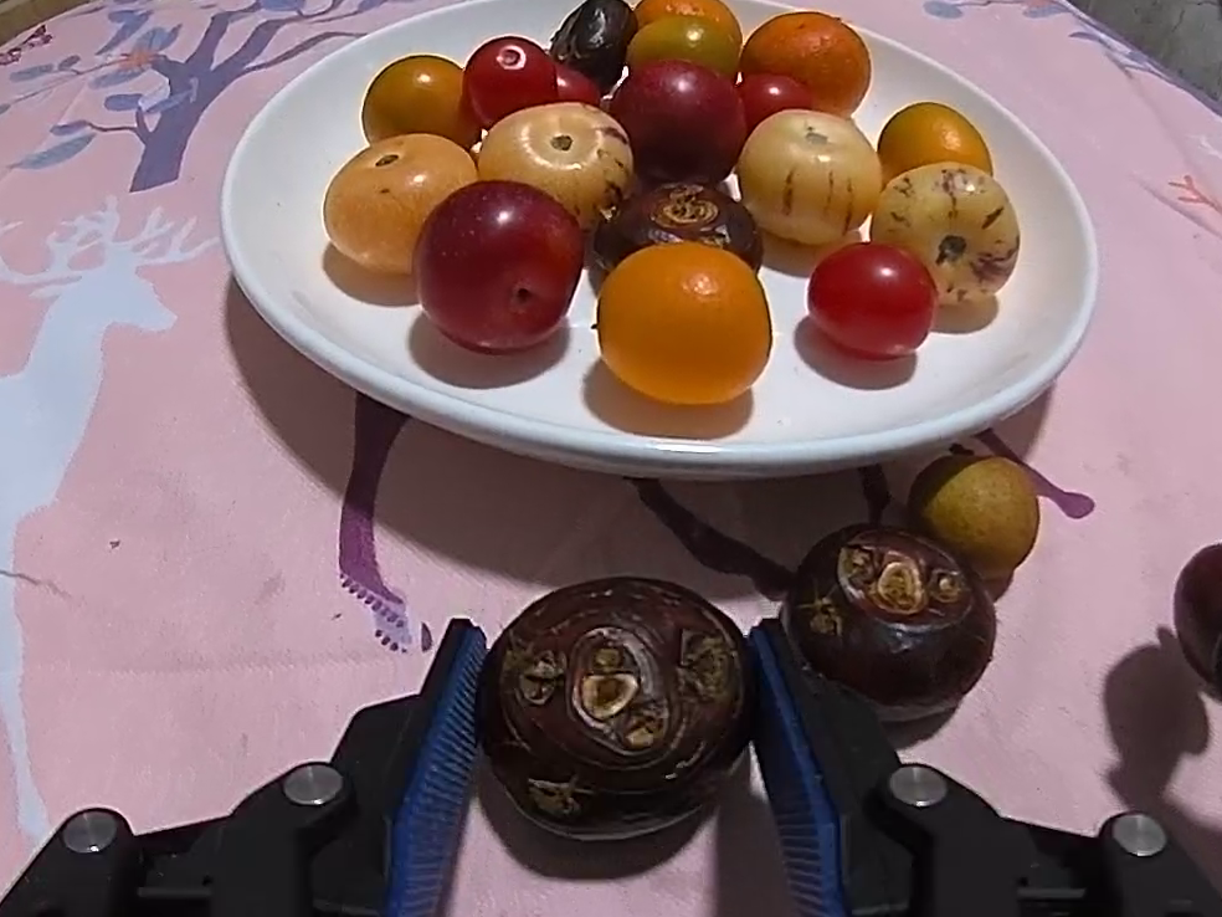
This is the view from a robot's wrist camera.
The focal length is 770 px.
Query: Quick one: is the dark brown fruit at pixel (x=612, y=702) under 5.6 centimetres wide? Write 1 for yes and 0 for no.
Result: 1
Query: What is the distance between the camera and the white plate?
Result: 17.3 centimetres
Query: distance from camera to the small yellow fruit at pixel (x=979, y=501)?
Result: 14.1 centimetres
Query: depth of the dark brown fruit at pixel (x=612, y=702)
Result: 10.2 centimetres
